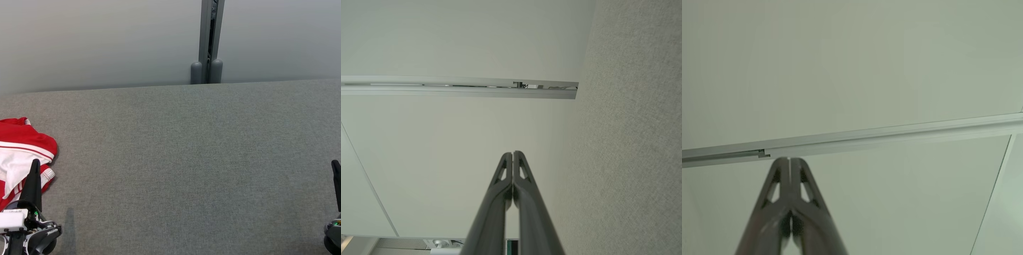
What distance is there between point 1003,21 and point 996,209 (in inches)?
27.85

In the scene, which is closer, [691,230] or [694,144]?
[691,230]

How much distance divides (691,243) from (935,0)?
2.311 ft

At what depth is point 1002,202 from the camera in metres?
1.128

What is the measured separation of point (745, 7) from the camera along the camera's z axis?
563 mm

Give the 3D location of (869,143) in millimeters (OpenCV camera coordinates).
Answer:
(44, 46, 828)

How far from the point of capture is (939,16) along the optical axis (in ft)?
2.304

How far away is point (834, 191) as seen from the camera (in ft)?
2.872

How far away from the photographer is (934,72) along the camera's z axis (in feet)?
2.528

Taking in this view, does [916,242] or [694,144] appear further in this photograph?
[916,242]

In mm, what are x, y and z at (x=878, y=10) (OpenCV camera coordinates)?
(54, -260, 654)

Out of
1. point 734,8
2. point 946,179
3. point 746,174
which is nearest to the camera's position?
point 734,8

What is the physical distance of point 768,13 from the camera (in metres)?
0.584

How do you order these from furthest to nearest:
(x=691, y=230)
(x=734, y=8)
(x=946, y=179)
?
1. (x=946, y=179)
2. (x=734, y=8)
3. (x=691, y=230)

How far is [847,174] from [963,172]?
1.302 feet

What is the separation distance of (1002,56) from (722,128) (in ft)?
2.454

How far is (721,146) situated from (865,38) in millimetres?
454

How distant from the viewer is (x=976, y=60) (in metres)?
0.791

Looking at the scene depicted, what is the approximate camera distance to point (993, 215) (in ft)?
3.785

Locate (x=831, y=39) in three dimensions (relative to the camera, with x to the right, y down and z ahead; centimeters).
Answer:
(-5.1, -20.2, 65.2)

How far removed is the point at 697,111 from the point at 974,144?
817mm

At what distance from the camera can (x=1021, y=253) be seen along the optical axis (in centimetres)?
135.0

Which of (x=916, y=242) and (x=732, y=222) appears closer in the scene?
(x=732, y=222)
